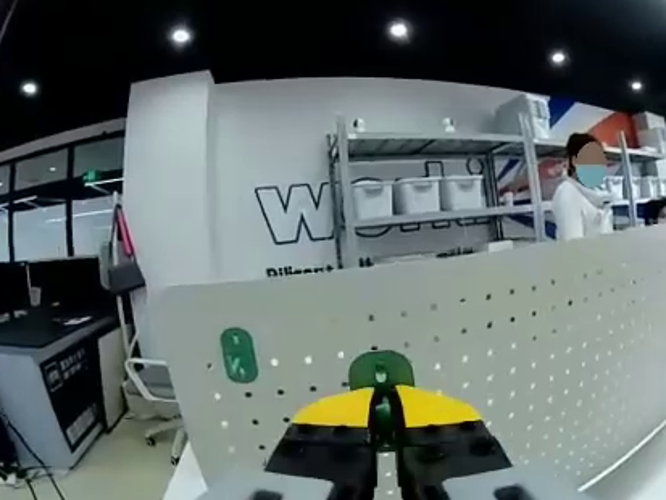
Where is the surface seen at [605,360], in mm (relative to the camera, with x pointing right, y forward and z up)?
(311, 288, -138)

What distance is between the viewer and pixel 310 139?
8.819ft

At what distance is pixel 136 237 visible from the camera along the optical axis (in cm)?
224.5

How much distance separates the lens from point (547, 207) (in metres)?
2.356

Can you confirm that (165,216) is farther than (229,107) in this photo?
No

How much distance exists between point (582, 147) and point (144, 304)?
3060mm

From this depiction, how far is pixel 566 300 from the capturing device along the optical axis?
27.8 centimetres

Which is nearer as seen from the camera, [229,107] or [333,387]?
[333,387]

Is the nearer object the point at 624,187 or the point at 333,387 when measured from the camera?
the point at 333,387

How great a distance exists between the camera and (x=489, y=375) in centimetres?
26.8

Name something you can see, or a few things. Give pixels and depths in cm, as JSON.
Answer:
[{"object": "white perforated mounting plate", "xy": [500, 333], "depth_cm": 26.9}, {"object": "standing person", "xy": [582, 197], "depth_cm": 135.2}, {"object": "green hook", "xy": [379, 373], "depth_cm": 12.2}]

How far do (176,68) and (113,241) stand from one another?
1547 mm

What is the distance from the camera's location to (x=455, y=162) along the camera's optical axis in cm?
284.6

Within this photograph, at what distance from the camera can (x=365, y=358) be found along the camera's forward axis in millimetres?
127

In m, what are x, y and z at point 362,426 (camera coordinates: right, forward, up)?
(0.006, 0.083, -0.048)

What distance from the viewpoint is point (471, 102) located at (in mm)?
2857

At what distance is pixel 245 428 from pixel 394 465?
134mm

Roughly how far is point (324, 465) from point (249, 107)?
9.636 ft
